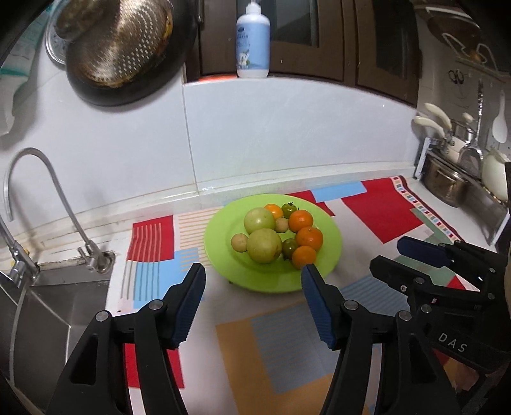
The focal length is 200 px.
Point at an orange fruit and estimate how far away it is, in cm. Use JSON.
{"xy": [307, 237], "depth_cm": 27.9}
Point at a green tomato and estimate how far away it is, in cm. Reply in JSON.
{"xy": [288, 208], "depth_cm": 34.5}
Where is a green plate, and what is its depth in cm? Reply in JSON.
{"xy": [279, 275], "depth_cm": 25.5}
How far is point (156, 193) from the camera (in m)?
0.347
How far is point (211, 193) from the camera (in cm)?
36.9
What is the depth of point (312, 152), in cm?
39.2
